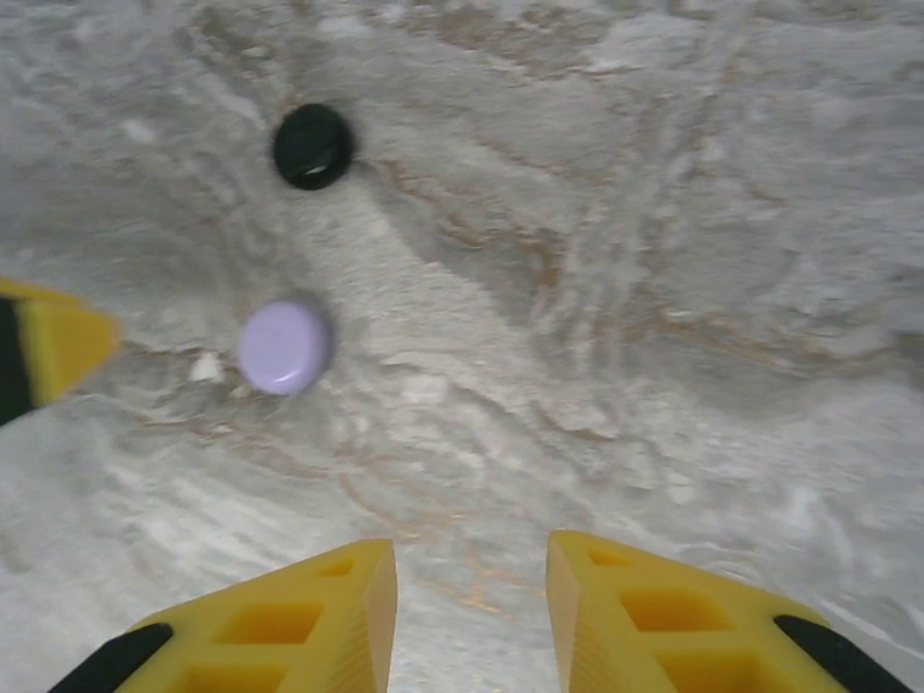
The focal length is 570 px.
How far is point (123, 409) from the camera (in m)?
0.333
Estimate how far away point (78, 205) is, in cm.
37.6
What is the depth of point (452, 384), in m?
0.278
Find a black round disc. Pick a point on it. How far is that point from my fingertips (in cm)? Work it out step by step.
Where the fingertips would meet: at (470, 560), depth ≈ 9.3 cm
Black round disc: at (312, 143), depth ≈ 30.6 cm
Forward = object depth - fingertip depth = 30.6 - 9.3 = 21.3 cm
Right of the fingertips ≈ -8.4 cm
Down from the fingertips ≈ -14.6 cm
Distance = √(forward² + right² + down²) = √(21.3² + (-8.4)² + (-14.6)²) = 27.2 cm
